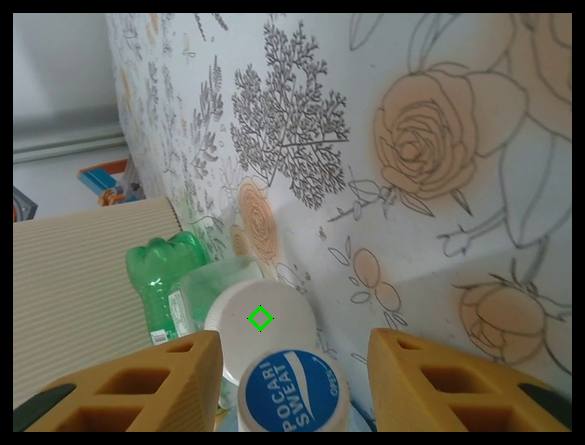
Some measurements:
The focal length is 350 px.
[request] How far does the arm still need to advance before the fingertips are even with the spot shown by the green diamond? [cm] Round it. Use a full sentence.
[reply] To be level with the spot shown by the green diamond, the gripper must still advance 3 centimetres.
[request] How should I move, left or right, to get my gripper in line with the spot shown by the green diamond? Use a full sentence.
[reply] With the gripper as reference, the spot shown by the green diamond sits to the left.
